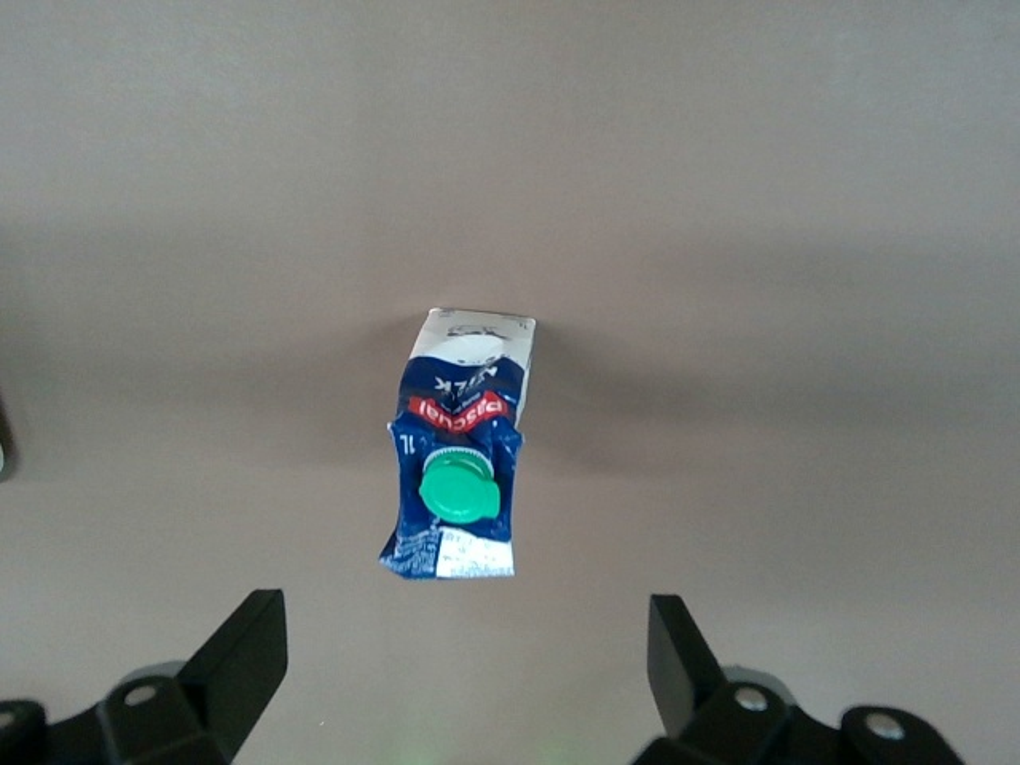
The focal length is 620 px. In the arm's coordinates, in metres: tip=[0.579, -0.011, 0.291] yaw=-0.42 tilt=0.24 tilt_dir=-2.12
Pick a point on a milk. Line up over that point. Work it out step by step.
Milk: pixel (462, 464)
Spot straight below the gripper: (495, 422)
Offset right in the image ≈ -0.013 m
Offset up in the image ≈ -0.011 m
Image right, in the arm's axes = (cos(yaw), sin(yaw)) = (cos(-0.42), sin(-0.42)) = (0.913, -0.408)
Image up, in the arm's axes = (-sin(yaw), cos(yaw)) = (0.408, 0.913)
Move = offset right · image right + offset up · image up = -0.013 · (0.913, -0.408) + (-0.011) · (0.408, 0.913) = (-0.016, -0.005) m
Target = tip + move = (0.579, -0.011) + (-0.016, -0.005) = (0.563, -0.016) m
Length of the move = √((-0.016)² + (-0.005)²) = 0.017 m
Lined up to begin with (within 0.02 m)? 0.017 < 0.02, so yes
